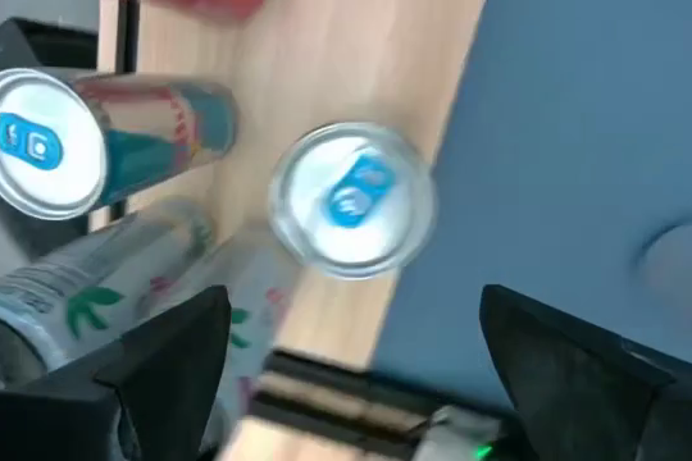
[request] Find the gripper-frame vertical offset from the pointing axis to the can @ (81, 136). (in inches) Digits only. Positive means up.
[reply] 1.6
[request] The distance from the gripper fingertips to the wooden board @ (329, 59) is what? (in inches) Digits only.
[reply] 6.9
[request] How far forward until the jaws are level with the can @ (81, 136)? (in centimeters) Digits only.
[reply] 3.9
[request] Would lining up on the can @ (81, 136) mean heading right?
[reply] No.
